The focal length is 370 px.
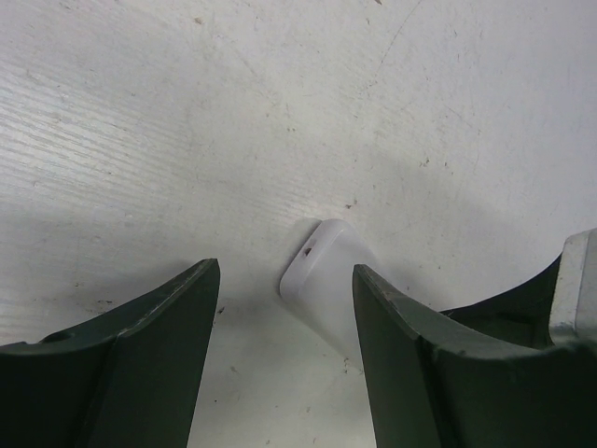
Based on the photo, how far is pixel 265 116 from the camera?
186mm

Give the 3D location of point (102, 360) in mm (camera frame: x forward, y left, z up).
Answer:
(64, 34, -23)

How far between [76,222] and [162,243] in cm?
3.4

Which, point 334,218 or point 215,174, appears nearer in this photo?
point 215,174

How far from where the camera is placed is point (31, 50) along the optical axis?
128mm

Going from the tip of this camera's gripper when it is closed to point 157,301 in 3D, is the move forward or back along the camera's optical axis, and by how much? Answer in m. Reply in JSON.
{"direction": "back", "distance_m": 0.050}

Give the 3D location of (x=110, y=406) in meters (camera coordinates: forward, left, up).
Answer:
(0.067, 0.034, -0.033)

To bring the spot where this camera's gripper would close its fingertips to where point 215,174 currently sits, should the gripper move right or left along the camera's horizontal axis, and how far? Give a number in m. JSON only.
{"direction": "left", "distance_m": 0.033}

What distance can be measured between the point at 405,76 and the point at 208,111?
5.79 inches

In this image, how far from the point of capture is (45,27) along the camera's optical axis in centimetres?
13.0

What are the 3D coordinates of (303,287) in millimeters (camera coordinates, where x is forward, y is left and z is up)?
(193, -4, -31)

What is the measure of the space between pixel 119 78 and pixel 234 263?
9.4 cm

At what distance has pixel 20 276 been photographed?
13.0cm

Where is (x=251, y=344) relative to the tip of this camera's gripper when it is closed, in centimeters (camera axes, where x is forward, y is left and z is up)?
(3.9, 1.8, -4.3)

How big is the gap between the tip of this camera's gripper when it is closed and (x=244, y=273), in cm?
4.1

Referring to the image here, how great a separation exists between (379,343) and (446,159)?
0.220 metres

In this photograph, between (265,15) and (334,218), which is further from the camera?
(334,218)

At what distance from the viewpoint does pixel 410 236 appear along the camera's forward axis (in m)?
0.260

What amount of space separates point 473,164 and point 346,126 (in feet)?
0.478

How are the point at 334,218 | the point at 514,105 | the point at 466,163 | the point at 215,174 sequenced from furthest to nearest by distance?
the point at 514,105, the point at 466,163, the point at 334,218, the point at 215,174

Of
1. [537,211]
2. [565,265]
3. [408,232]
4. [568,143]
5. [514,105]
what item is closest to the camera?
[565,265]

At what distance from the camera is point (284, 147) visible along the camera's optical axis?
0.634ft

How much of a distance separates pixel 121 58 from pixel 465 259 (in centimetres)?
28.0

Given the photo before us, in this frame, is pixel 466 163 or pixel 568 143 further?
pixel 568 143

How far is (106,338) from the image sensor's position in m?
0.072

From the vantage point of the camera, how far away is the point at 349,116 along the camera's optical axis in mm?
219

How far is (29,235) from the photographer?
131 mm
